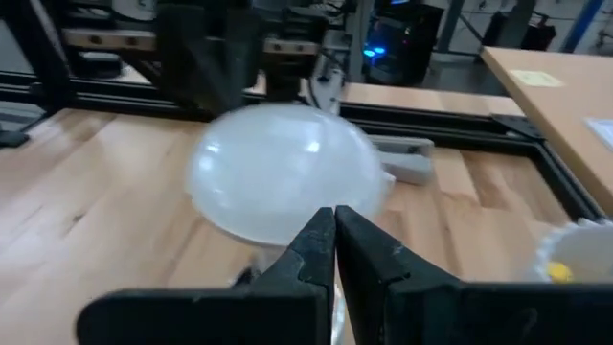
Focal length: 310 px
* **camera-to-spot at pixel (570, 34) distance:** 227.4 cm
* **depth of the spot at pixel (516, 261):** 30.2 cm
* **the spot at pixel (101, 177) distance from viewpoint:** 36.8 cm
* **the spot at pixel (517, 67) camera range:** 67.9 cm
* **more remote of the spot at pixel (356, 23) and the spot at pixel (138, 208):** the spot at pixel (356, 23)
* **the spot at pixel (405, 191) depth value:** 37.1 cm
